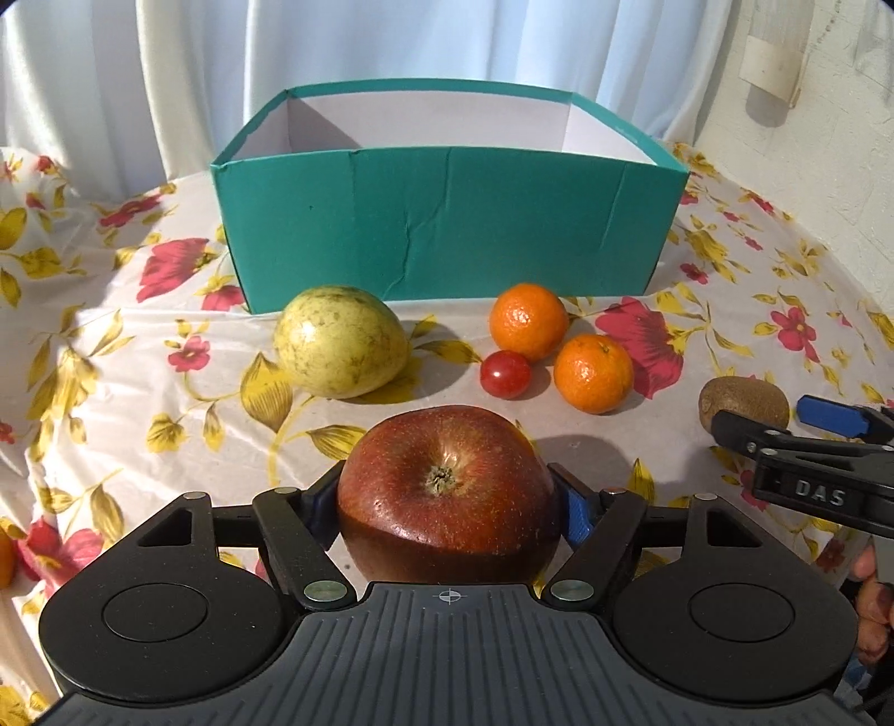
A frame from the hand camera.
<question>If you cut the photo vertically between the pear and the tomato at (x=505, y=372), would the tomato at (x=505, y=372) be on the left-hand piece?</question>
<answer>no</answer>
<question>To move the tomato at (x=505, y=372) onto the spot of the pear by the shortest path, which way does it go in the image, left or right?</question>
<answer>left</answer>
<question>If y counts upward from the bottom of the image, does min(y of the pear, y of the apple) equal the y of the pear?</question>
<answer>no</answer>
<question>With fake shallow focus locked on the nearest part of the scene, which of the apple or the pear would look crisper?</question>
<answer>the apple</answer>
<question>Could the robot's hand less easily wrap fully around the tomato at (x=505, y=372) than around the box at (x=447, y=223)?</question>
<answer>no</answer>
